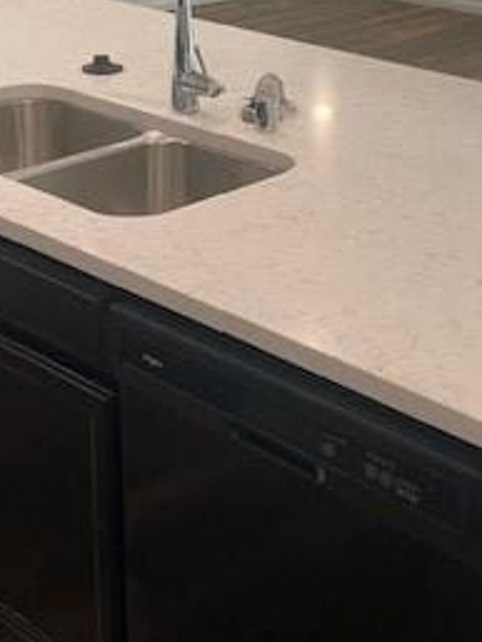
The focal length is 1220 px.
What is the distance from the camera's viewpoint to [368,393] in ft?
4.30

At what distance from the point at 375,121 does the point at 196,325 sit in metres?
0.78

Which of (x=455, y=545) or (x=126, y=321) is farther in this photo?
(x=126, y=321)

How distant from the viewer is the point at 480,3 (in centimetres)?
738

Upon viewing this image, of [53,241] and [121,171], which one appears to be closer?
[53,241]

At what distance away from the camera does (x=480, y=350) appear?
1339mm

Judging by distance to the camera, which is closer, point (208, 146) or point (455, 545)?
point (455, 545)

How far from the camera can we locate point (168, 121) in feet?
7.14

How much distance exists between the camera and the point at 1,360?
1.86 metres

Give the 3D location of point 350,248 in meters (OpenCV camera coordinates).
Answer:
(0.15, -0.10, 1.61)

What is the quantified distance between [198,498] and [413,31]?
5736 millimetres

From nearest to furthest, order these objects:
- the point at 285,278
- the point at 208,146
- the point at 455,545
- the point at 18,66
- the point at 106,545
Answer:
1. the point at 455,545
2. the point at 285,278
3. the point at 106,545
4. the point at 208,146
5. the point at 18,66

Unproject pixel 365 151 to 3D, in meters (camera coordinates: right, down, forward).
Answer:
(0.21, -0.28, 1.99)

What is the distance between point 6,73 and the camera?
2459 millimetres

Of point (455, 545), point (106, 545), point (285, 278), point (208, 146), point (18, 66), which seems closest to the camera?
point (455, 545)

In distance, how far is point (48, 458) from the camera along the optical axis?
6.06ft

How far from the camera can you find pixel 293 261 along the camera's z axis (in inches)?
61.7

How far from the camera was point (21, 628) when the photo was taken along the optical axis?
2064mm

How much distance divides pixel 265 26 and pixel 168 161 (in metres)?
4.95

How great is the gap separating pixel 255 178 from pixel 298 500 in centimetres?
76

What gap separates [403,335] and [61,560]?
0.78 metres

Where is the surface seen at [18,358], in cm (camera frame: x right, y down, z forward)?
(-32, 5, 183)

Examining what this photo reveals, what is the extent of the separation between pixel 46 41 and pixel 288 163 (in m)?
0.98
